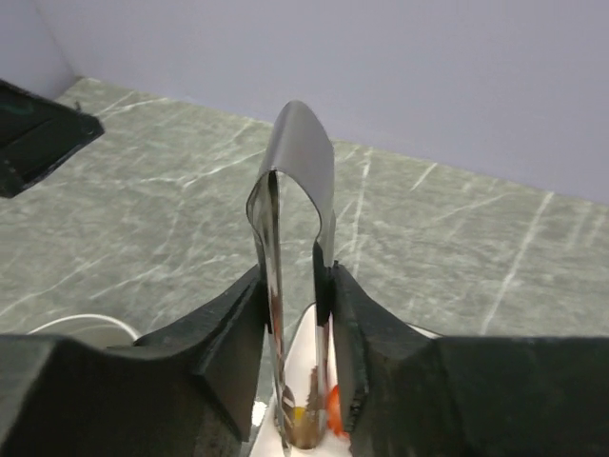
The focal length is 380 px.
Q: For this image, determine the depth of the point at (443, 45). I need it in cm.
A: I'd say 40.5 cm.
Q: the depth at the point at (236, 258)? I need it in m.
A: Its depth is about 0.436 m.
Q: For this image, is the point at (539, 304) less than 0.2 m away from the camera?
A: No
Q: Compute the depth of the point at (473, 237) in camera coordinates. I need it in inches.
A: It's roughly 17.5 in from the lens.
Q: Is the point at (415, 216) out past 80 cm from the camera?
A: No
